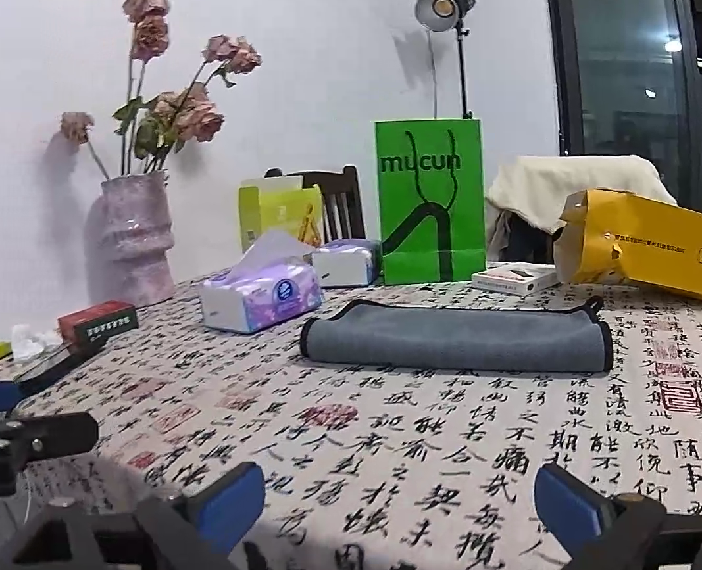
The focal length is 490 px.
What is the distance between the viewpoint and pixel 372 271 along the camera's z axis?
0.816 meters

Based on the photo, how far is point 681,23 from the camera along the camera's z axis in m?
1.619

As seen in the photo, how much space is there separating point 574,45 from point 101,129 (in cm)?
201.5

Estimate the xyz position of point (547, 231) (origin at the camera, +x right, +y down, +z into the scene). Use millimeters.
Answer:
(622, -186, 1481)

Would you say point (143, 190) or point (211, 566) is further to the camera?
point (143, 190)

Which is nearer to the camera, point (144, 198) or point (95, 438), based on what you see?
point (95, 438)

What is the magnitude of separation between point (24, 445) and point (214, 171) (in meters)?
1.047

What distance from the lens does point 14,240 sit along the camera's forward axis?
27.89 inches

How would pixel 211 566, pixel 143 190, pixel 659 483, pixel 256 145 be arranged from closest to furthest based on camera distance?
pixel 211 566, pixel 659 483, pixel 143 190, pixel 256 145

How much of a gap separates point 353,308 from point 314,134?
3.352 feet

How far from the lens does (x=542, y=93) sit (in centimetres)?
196.3

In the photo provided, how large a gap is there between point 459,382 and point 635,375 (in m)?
0.160

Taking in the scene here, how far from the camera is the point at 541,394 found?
0.362 metres

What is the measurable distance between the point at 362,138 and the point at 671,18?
5.200 ft

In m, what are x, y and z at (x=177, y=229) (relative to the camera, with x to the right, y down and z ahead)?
(-0.387, -0.131, 1.046)

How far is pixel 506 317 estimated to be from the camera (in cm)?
47.2

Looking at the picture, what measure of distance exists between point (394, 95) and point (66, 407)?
1.794 meters

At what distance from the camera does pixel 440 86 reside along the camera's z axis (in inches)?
78.48

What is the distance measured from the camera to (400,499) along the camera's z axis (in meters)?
0.253

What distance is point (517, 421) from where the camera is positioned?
12.80 inches

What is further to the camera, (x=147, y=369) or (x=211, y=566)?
(x=147, y=369)

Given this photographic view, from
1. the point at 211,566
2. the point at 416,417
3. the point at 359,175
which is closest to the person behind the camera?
the point at 211,566

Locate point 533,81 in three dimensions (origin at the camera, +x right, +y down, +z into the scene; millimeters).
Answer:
(781, -938, 1956)
